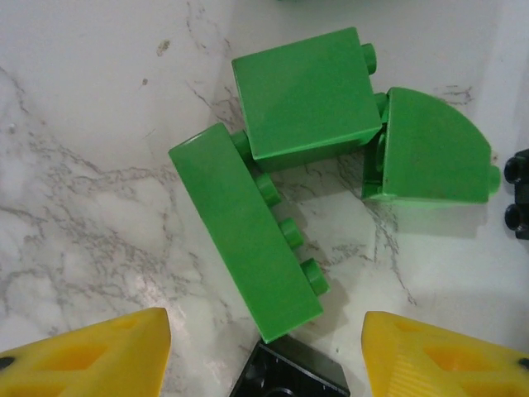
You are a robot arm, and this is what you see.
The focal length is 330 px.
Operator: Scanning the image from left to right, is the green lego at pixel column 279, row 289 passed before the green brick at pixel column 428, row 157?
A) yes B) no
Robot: A
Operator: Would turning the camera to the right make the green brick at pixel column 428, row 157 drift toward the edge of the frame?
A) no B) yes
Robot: A
